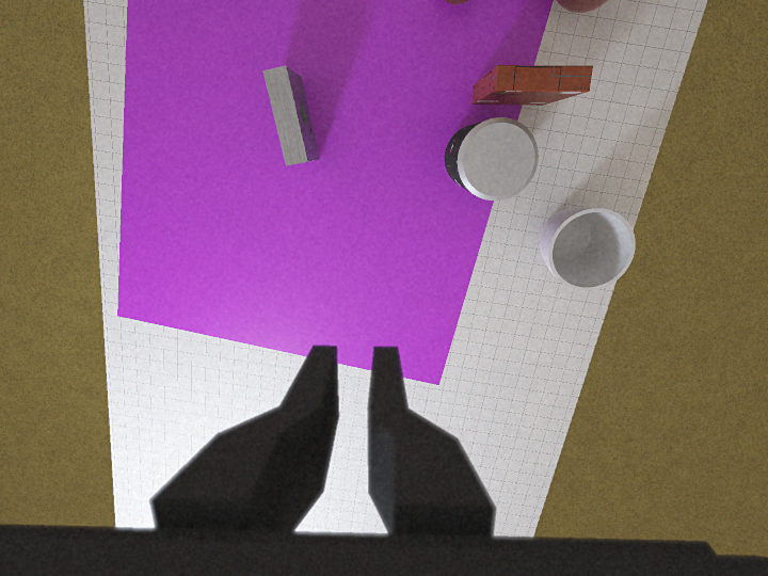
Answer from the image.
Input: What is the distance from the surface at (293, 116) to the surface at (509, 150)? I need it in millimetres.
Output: 198
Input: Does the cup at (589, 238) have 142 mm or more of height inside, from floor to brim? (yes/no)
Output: no
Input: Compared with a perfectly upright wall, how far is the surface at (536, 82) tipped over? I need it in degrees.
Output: 90
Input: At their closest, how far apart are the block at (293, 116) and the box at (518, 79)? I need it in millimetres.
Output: 169
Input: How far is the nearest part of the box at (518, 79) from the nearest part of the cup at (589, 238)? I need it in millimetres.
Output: 103
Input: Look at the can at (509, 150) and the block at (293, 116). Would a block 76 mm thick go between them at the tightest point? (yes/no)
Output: yes
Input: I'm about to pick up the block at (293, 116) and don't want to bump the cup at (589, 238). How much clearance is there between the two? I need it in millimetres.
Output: 248
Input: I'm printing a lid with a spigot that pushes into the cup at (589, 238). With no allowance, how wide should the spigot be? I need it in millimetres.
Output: 76
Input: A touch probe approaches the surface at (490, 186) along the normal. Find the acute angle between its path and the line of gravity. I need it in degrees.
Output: 0
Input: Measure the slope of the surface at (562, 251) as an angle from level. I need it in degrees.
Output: 0
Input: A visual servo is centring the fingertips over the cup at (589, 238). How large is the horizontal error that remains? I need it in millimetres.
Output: 203
